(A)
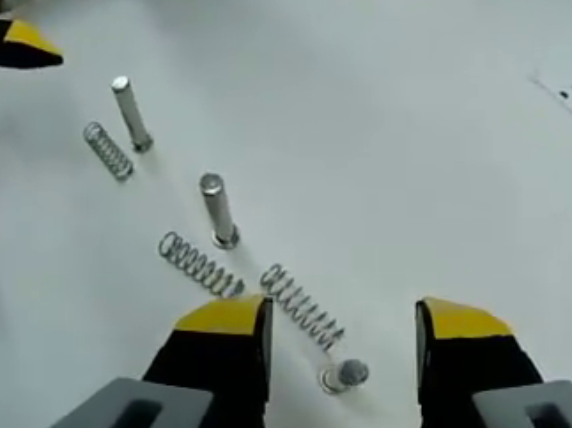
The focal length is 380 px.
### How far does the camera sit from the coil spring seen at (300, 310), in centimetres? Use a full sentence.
Measured from the camera, the coil spring seen at (300, 310) is 20.2 centimetres away.

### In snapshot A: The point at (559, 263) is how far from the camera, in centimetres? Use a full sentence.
From the lens, the point at (559, 263) is about 21.1 centimetres away.

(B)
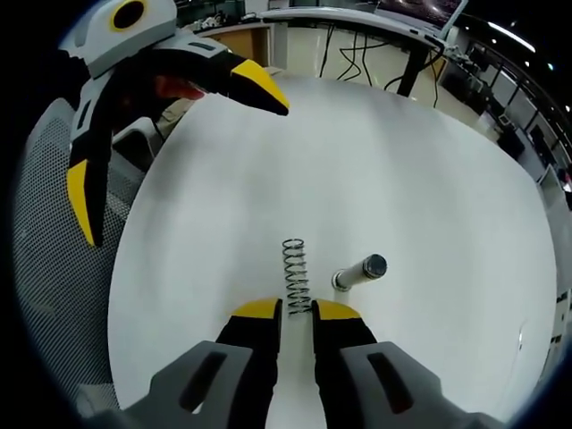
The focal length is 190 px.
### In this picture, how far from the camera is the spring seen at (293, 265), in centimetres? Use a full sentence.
The distance from the camera to the spring seen at (293, 265) is 13.8 centimetres.

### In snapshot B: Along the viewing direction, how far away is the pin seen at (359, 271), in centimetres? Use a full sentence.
From where the picture was taken, the pin seen at (359, 271) is about 9.0 centimetres away.

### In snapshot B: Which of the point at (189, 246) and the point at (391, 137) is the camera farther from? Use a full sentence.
Of the two, the point at (189, 246) and the point at (391, 137), the farther is the point at (391, 137).

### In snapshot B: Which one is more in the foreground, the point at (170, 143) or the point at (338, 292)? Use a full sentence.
Between the point at (170, 143) and the point at (338, 292), the one more in the foreground is the point at (338, 292).

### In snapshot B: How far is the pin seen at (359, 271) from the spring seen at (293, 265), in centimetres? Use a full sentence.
Measured point to point, the pin seen at (359, 271) and the spring seen at (293, 265) are 5.9 centimetres apart.

